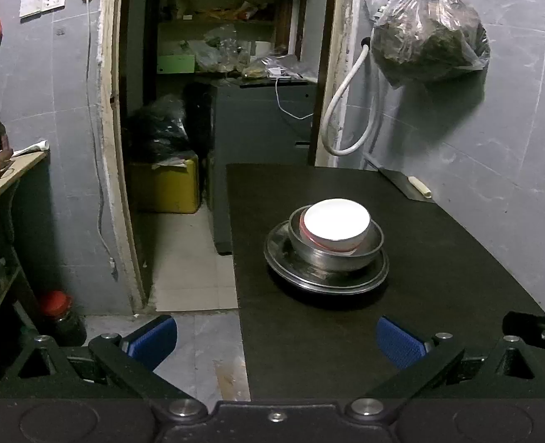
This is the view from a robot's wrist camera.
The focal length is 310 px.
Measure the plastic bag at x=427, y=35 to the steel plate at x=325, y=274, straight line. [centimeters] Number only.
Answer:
50.9
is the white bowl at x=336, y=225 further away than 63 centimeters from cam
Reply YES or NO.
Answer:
NO
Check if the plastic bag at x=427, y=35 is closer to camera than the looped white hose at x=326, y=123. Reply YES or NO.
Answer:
YES
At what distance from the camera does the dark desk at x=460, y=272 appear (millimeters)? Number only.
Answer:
442
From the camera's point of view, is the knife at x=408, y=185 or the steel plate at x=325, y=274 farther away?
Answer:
knife
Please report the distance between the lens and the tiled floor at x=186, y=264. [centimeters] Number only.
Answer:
158.6
